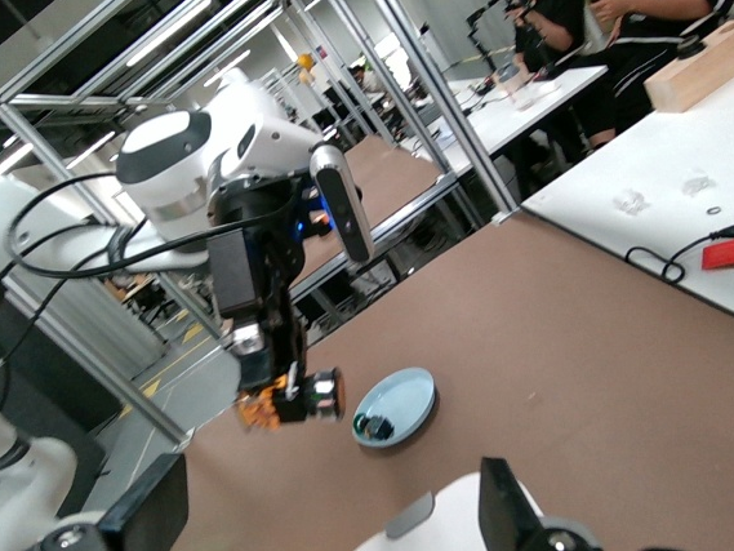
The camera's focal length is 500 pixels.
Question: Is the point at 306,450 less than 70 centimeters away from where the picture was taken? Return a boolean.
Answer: False

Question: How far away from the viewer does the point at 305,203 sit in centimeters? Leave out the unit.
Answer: 44.0

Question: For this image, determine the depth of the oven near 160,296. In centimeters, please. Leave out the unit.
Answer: Oven not found

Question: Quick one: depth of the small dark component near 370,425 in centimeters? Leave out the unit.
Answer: 93.6

